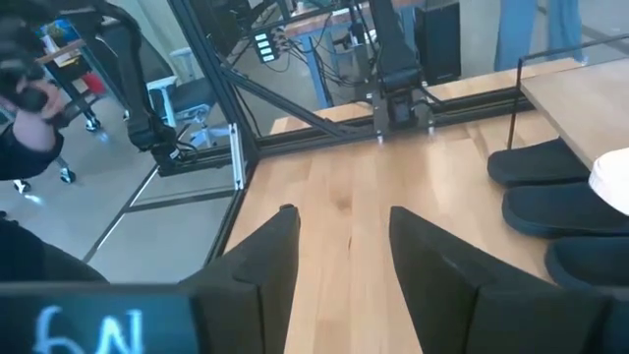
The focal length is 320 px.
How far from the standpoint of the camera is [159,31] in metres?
3.01

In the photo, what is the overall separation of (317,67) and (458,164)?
1.59m

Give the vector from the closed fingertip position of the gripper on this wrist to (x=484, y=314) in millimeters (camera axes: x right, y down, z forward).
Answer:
(21, 7, -50)

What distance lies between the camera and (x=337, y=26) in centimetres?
181.8

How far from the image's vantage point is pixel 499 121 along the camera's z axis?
63.6cm

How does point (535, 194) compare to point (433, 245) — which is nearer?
point (433, 245)

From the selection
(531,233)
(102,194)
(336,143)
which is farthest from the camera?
(102,194)

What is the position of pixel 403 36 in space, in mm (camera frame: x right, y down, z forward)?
(174, -271, 617)

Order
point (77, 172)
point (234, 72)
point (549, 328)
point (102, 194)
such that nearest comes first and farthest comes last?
point (549, 328)
point (234, 72)
point (102, 194)
point (77, 172)

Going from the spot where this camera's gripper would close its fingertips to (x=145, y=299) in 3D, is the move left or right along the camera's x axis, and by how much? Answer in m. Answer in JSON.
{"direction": "left", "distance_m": 0.029}

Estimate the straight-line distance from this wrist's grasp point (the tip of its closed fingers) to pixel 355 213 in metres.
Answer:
0.45

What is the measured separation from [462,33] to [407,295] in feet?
11.58

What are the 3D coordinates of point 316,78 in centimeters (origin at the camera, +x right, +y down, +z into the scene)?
(1.9, -62.3, 202.6)

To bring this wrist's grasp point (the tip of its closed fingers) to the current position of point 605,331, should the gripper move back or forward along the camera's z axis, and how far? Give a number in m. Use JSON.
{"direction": "back", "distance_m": 0.071}

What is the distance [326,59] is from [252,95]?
1481 mm

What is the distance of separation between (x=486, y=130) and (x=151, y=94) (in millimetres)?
2349

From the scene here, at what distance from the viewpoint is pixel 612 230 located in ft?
1.23

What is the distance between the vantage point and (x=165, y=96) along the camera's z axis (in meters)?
2.35

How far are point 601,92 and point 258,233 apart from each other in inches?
19.31

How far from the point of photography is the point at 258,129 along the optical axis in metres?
0.78

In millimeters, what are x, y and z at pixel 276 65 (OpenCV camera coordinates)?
(-242, -718, 2065)

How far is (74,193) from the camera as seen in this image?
114.98 inches

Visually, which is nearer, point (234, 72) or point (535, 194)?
point (535, 194)

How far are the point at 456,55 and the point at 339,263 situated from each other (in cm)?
238.6

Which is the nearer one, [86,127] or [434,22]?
[434,22]

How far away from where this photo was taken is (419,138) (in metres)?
0.67

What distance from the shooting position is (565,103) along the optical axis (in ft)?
1.28
